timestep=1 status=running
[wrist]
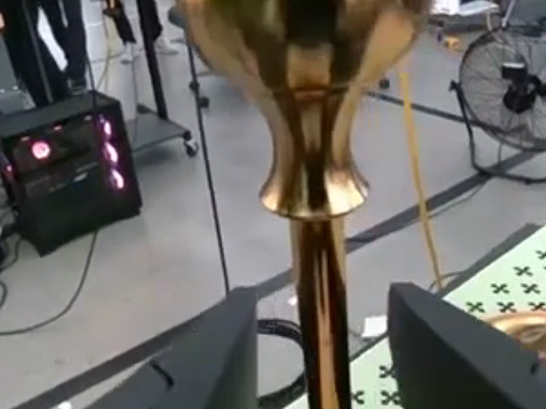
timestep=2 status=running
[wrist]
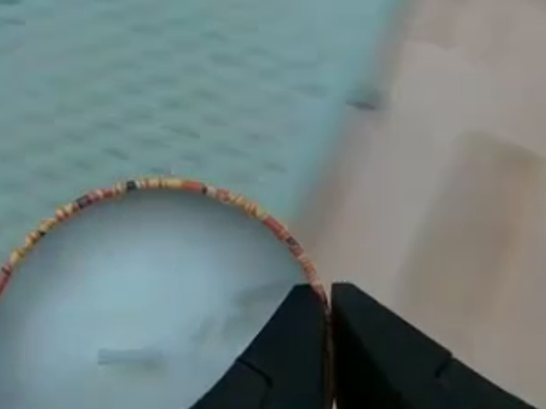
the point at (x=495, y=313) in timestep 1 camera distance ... 0.2 m
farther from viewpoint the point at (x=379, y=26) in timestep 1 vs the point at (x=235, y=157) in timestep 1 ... The point at (x=235, y=157) in timestep 1
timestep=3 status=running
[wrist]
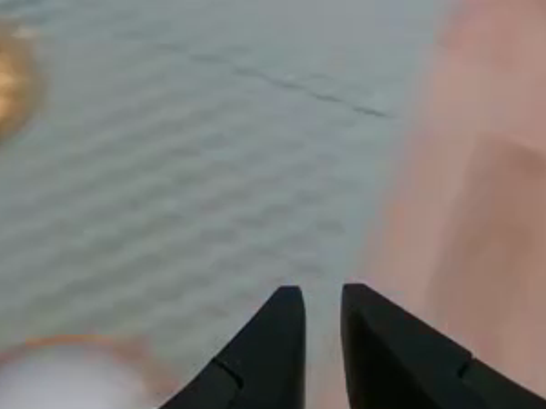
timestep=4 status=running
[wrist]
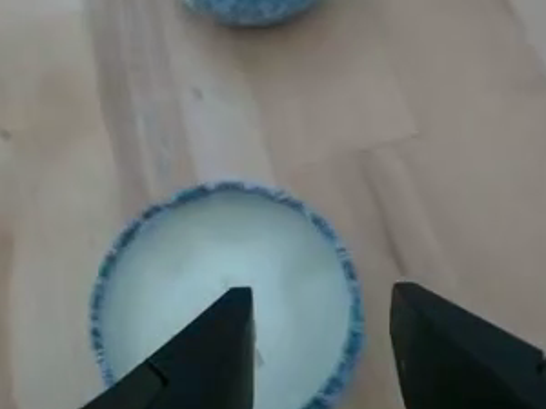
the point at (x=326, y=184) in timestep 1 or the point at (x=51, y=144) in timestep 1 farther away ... The point at (x=51, y=144) in timestep 1
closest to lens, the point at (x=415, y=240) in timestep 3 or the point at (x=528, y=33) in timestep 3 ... The point at (x=415, y=240) in timestep 3
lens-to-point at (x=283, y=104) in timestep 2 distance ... 0.2 m
